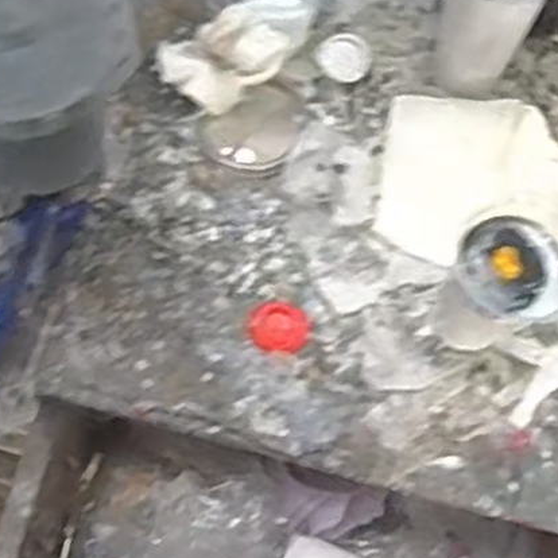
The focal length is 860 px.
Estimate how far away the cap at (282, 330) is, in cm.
66.7
